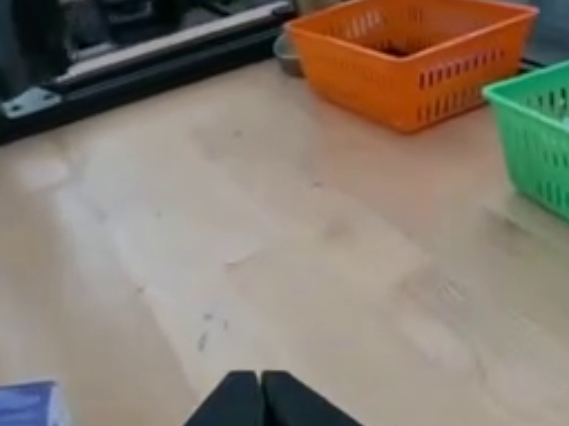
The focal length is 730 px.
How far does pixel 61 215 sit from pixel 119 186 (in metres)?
0.048

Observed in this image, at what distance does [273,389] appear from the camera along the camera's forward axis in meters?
0.096

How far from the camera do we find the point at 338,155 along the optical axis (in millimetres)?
498

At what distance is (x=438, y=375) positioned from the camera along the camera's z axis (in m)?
0.302

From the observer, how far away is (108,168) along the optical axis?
54.0cm

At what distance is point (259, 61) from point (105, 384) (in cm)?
44.4

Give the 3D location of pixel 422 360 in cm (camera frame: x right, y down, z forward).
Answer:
(5.7, 6.3, 31.1)

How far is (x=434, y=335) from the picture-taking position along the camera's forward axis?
32.4cm

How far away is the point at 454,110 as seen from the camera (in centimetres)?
51.2

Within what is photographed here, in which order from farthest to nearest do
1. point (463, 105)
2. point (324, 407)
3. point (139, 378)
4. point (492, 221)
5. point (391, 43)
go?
point (391, 43) > point (463, 105) > point (492, 221) > point (139, 378) > point (324, 407)

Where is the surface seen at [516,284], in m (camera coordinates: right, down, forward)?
(0.105, 0.034, 0.348)

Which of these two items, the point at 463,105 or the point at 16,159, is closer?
the point at 463,105

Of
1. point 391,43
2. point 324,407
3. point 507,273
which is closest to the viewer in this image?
point 324,407

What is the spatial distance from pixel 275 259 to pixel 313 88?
242 mm

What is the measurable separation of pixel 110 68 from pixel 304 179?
316mm

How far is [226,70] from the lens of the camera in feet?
2.268

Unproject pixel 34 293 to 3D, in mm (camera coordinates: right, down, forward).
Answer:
(-145, 46, 401)

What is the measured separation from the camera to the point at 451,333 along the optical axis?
0.324 meters

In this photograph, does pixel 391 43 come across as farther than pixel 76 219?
Yes

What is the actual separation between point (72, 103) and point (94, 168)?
12.3 centimetres

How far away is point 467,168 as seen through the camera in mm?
454

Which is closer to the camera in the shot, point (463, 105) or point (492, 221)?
point (492, 221)

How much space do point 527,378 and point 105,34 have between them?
0.225 meters
